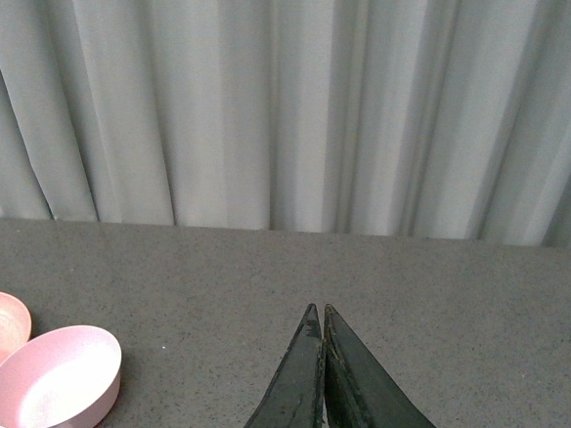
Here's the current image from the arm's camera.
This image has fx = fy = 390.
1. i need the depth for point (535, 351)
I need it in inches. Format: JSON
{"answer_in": 18.4}
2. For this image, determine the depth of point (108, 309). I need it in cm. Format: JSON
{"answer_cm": 51.8}
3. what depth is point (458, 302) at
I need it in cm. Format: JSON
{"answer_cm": 54.3}
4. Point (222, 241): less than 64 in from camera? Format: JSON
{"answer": true}
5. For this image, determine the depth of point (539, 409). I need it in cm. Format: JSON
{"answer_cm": 39.8}
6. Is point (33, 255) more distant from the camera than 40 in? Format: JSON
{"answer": false}
